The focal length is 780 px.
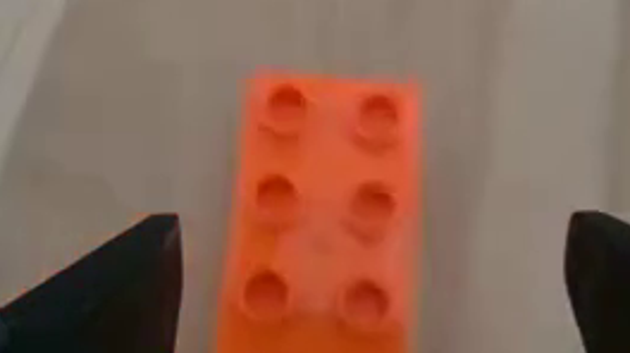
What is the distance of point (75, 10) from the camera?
16.4cm

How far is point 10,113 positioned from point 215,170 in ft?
0.147

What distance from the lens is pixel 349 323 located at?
0.126 meters

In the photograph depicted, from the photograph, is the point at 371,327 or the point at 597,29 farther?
the point at 597,29

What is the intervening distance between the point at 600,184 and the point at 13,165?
117 millimetres

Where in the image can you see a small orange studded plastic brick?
(323, 265)

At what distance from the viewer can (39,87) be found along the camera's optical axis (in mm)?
159

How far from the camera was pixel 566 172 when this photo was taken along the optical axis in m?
0.155

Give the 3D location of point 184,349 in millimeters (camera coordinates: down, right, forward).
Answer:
(32, -24, 146)

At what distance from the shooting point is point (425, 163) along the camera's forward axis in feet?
0.508

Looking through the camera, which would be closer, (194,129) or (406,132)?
(406,132)

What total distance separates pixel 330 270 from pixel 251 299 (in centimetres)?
1.4

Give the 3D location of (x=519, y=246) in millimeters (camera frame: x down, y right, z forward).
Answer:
(13, 39, 151)

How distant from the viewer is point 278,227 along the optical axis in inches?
5.12

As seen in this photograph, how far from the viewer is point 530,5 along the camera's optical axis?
0.164m

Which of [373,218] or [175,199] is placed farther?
[175,199]

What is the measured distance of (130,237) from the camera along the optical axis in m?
0.097
